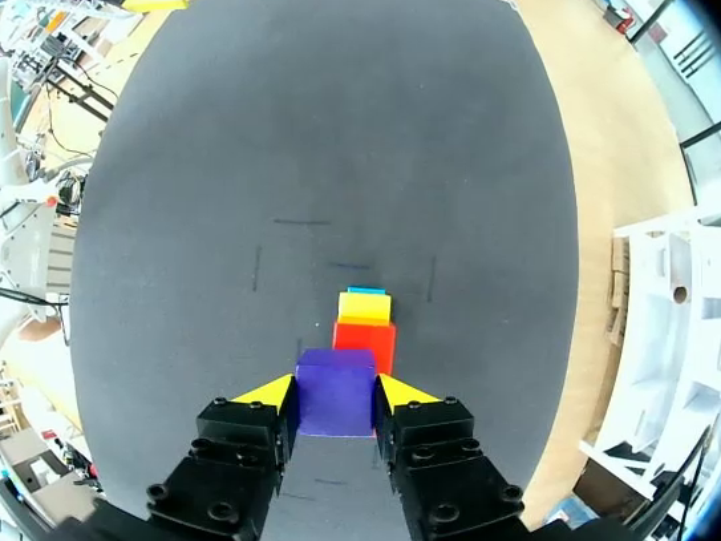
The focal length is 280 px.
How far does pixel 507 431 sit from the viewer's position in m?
0.24

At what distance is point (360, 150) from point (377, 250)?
10.2 cm

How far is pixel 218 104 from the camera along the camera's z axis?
0.871 ft

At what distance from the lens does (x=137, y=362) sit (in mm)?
246

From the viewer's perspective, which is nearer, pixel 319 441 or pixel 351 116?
pixel 319 441

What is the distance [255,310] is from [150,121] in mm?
310

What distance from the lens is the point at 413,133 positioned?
262 millimetres

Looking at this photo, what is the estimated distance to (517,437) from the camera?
0.24 metres

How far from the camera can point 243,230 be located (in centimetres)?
25.5

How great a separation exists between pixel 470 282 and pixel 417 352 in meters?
0.08

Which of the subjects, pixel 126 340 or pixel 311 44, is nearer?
pixel 126 340

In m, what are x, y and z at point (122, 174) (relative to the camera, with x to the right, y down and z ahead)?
(-0.318, -0.133, 0.261)

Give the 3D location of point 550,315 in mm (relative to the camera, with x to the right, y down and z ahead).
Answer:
(205, 47, 250)

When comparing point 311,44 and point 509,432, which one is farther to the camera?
point 311,44

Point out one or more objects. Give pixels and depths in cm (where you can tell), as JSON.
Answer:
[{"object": "purple cube", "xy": [335, 383], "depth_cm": 9.5}, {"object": "red cubes", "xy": [364, 346]}]

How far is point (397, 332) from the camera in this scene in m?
0.25

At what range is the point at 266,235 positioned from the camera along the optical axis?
255 millimetres

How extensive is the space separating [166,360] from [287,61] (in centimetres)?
38.3
